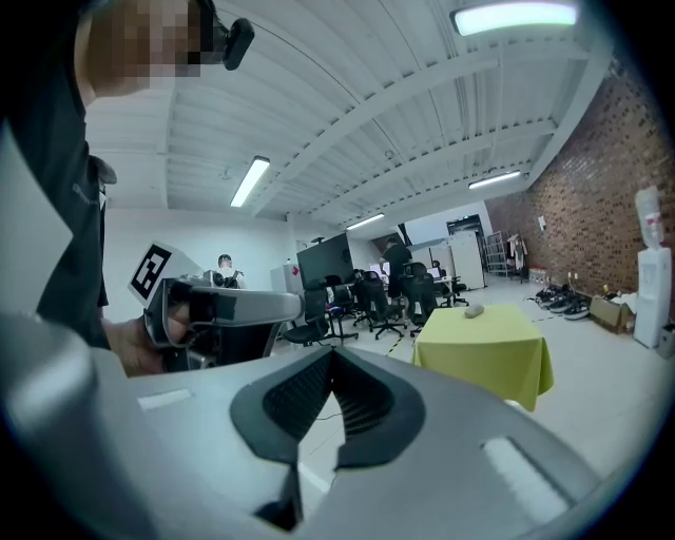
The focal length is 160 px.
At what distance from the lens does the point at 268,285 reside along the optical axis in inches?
126.81

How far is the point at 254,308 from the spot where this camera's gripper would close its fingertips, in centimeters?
7.0

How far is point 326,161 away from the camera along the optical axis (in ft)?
7.346

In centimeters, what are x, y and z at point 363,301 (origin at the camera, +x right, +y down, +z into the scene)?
(54.1, 64.6, 316.4)

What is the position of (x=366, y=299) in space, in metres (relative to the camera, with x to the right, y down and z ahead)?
(0.586, 0.584, 3.061)

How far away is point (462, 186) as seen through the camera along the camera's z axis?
9.986ft

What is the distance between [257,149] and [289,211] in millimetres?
2106

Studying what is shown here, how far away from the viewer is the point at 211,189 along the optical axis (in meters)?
2.131

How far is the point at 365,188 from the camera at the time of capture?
304.4 cm

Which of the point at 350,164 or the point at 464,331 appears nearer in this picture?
the point at 464,331

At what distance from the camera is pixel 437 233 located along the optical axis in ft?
18.961

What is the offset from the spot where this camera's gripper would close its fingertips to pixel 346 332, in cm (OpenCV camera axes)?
(20.2, 120.9, 292.5)

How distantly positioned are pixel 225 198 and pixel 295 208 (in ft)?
5.277

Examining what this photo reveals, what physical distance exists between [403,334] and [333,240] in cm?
191.5

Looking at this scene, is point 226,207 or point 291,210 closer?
point 226,207

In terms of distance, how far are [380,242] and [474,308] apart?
4.872m

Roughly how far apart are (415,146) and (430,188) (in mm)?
1891

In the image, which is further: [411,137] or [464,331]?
[411,137]

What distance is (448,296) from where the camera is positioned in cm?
179.2

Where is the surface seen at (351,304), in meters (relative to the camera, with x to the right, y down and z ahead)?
(0.367, 0.853, 3.807)

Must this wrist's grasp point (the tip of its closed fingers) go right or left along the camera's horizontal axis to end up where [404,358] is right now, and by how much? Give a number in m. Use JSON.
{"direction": "right", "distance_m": 0.857}

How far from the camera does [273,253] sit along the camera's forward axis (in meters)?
3.453

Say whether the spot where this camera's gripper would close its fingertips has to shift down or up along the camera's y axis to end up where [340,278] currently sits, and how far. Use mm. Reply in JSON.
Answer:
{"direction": "down", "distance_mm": 92}

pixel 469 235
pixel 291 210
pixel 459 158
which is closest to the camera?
pixel 459 158

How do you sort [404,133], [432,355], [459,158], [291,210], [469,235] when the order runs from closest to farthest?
[432,355], [404,133], [459,158], [291,210], [469,235]

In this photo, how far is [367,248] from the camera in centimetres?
581.1

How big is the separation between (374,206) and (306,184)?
7.487 ft
